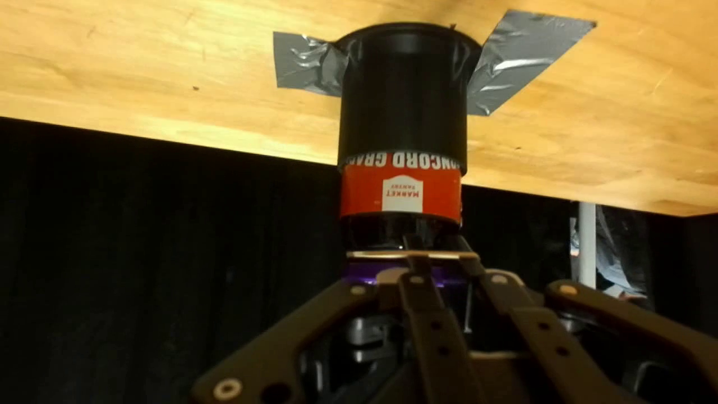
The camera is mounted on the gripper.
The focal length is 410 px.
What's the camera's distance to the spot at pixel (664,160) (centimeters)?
43.0 cm
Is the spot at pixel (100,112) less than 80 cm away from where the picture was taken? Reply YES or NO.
YES
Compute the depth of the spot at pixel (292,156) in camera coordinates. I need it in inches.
18.2 in
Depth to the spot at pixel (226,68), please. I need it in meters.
0.278 m
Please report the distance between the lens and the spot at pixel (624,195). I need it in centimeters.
57.8 cm
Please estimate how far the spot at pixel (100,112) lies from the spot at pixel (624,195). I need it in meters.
0.640 m
